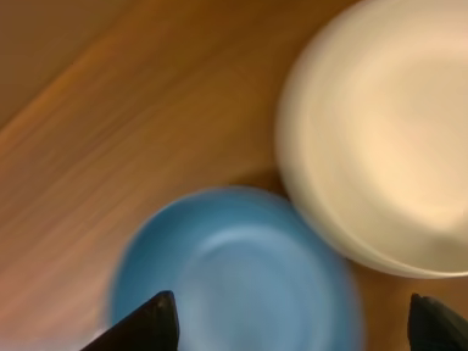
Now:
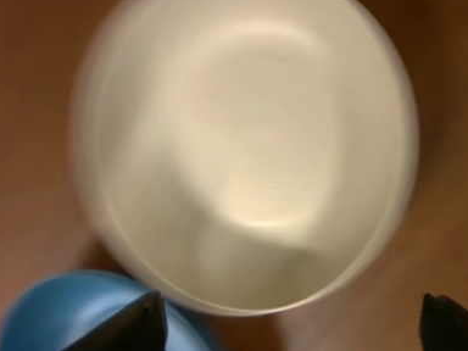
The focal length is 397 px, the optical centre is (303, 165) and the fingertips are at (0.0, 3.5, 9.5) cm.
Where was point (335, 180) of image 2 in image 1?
out of view
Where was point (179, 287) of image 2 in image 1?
[343, 225]
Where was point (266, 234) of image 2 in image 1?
[413, 215]
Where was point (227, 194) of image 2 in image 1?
[385, 172]
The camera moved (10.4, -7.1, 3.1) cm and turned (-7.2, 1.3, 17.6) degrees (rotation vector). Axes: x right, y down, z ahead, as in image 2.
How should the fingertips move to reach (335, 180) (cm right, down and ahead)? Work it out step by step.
Match in image 1: out of view, so can't triangulate
Depth by eye ~ 25.6 cm
Right of the camera = (x - centre x) * depth / focal length = (335 - 303) * 25.6 / 397 = 2.1 cm
Down from the camera = (y - centre y) * depth / focal length = (180 - 165) * 25.6 / 397 = 1.0 cm
Offset = (right, down, depth) - fingertips = (2.1, 1.0, 25.6) - (0.0, 3.5, 9.5) = (2.1, -2.5, 16.1) cm
Is that point where the fingertips would close? no
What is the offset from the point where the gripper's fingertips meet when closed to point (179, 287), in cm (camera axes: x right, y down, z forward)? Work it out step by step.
Match in image 1: (343, 225)
Lens distortion: small
Corrected for the turn = (343, 225) rotated by (7.2, -1.3, -17.6) degrees = (342, 162)
Parallax in x = 342 - 179 = 163 px
Pixels from centre = 342 - 303 = 39 px
Depth = (focal length * move right - pixels from centre * move ahead) / parallax = (397 * 10.4 - 39 * 3.1) / 163 = (4128.8 - 120.9) / 163 = 4007.9 / 163 = 24.6 cm
Right of the camera = (x - centre x) * depth / focal length = (179 - 303) * 24.6 / 397 = -7.7 cm
Down from the camera = (y - centre y) * depth / focal length = (287 - 165) * 24.6 / 397 = 7.6 cm
Offset = (right, down, depth) - fingertips = (-7.7, 7.6, 24.6) - (0.0, 3.5, 9.5) = (-7.7, 4.1, 15.1) cm
Is that point where the fingertips would close? no
